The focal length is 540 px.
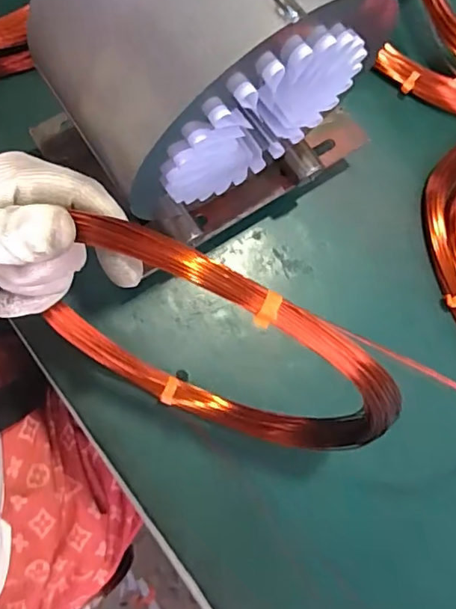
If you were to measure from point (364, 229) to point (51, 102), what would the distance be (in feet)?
0.838

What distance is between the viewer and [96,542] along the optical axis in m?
0.449

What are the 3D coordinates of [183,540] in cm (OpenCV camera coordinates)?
(-3.2, 13.4, 34.1)

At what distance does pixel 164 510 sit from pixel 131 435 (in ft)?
0.153

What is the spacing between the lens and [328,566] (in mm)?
355

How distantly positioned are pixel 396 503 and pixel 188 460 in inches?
5.09

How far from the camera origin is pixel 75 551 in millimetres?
441

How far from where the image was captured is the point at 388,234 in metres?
0.406

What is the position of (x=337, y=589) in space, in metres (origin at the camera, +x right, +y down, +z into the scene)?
(0.056, 0.158, 0.352)

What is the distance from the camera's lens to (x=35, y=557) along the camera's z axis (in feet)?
1.381

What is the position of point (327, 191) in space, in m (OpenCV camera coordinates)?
(0.068, -0.088, 0.402)

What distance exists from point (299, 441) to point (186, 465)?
7.2 cm

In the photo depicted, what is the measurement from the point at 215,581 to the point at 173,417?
9.2cm

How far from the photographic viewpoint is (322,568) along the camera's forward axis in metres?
0.354

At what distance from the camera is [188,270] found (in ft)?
0.711

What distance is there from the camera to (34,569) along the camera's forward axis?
42.0 cm

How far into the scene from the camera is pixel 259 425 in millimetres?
341
